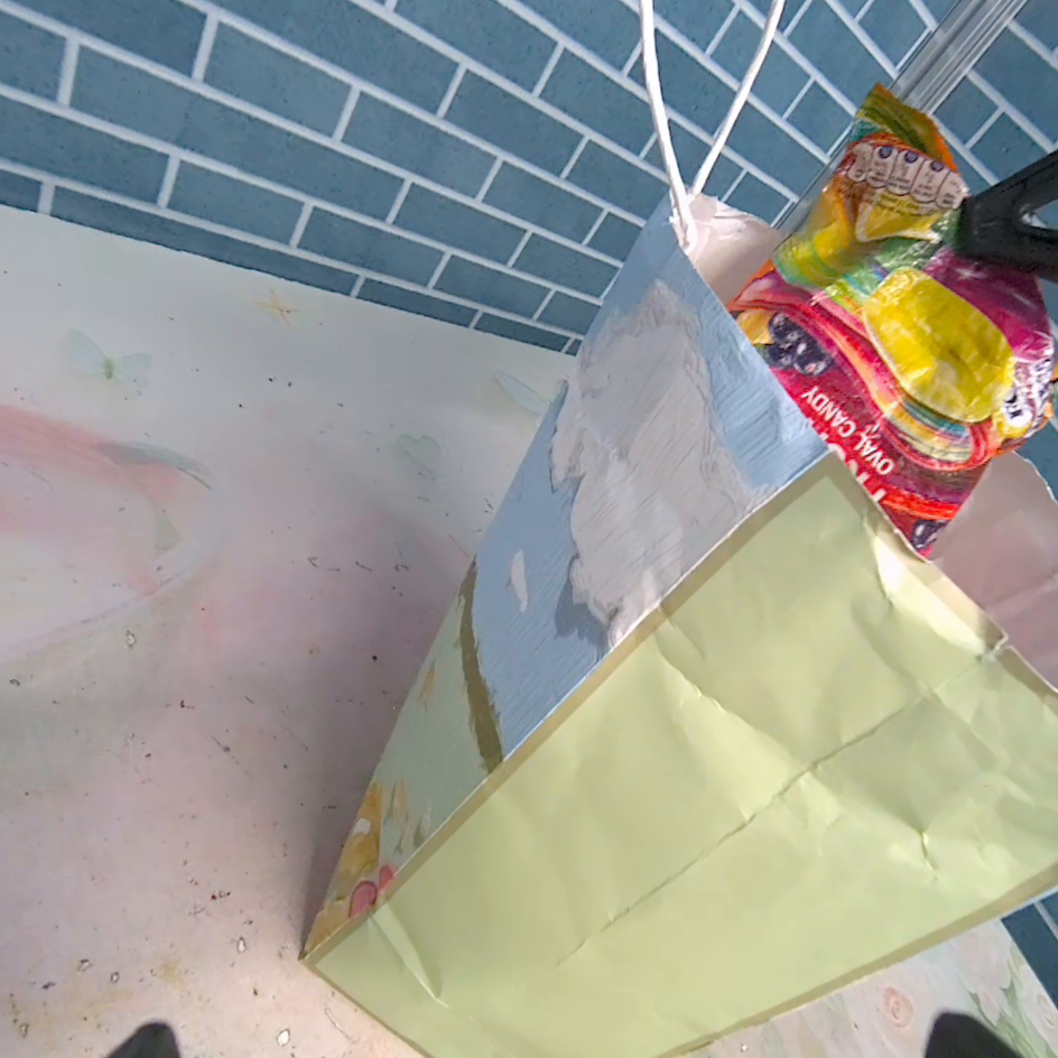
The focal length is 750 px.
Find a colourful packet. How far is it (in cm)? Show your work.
Pixel: (905, 341)
Edges: (816, 204), (1015, 446)
Apparent span = sqrt((1015 - 816)**2 + (446 - 204)**2) = 313 px
Actual span ~ 9.2 cm
Distance from the camera = focal length * actual span / apparent span = 750 * 9.2 / 313 = 22.0 cm
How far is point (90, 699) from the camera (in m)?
0.306
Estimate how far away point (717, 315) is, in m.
0.177
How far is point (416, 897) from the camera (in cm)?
25.5
